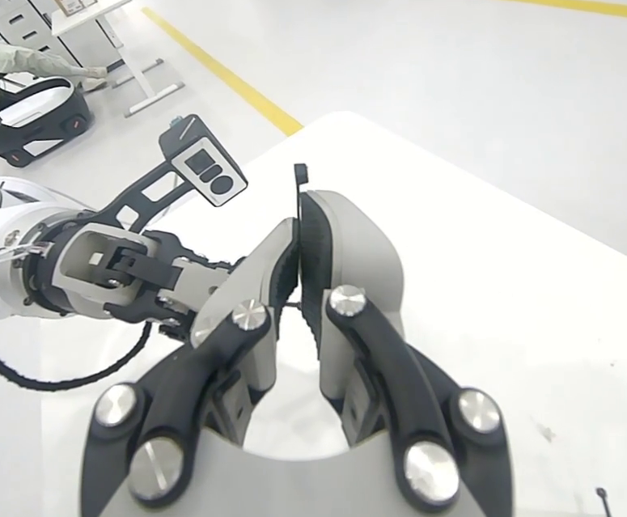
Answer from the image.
How far from the camera would you say point (113, 129) is?
=> about 93.4 inches
Report the depth value at point (619, 451).
=> about 11.4 inches
How far is point (599, 464) from point (319, 54)?
=> about 95.9 inches
Is point (201, 349) or point (313, 128) the nearer one?
=> point (201, 349)
From this vantage point, how far off is point (476, 108)?
=> about 60.6 inches
Compute the norm of the vector from point (113, 129) to point (201, 349).
=> about 111.8 inches
I'd like the distance from the camera to point (599, 464).
=> about 11.4 inches
depth from camera for point (319, 54)
=> about 87.0 inches
